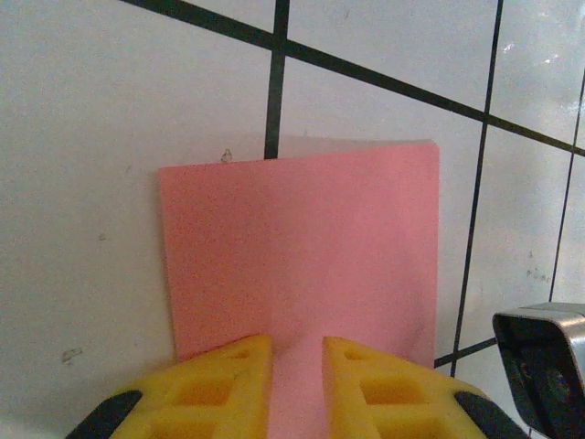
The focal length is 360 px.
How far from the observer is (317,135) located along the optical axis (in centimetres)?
9.6

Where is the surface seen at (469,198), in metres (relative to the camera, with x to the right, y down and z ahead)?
(0.072, -0.009, 0.144)

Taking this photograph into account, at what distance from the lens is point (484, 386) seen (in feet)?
0.572

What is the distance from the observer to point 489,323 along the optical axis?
0.169 m

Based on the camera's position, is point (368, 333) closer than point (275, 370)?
No

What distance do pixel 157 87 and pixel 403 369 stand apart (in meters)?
0.075

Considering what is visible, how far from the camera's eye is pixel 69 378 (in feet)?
0.227

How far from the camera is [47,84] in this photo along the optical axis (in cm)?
6.1

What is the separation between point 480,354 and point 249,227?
0.141 m

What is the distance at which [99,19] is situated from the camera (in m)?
0.064

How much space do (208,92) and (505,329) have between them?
0.434 feet

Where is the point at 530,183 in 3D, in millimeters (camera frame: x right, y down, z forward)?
(118, -19, 176)

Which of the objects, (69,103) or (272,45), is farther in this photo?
(272,45)

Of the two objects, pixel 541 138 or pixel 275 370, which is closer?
pixel 275 370

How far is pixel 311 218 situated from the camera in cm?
9.8

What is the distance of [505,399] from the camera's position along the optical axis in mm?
191

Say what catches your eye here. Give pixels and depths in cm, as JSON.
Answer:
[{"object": "paper", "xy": [302, 248], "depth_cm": 9.8}]

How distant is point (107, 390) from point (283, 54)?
0.084 metres
